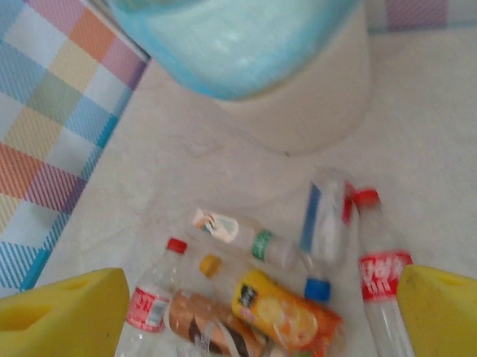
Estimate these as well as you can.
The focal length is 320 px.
Which way should the gripper drift, right or left, to steer clear of the red-label cola bottle located at (384, 259)?
[A] right [B] left
B

If the orange juice bottle located at (303, 326) were moved halfway toward the white label located at (223, 227), would it then be left of the white label located at (223, 227) in the camera's view?
[A] no [B] yes
A

After a horizontal mirror of the image, is the red-label cola bottle located at (384, 259) found to the left or right of the orange juice bottle located at (303, 326)?
[A] left [B] right
A

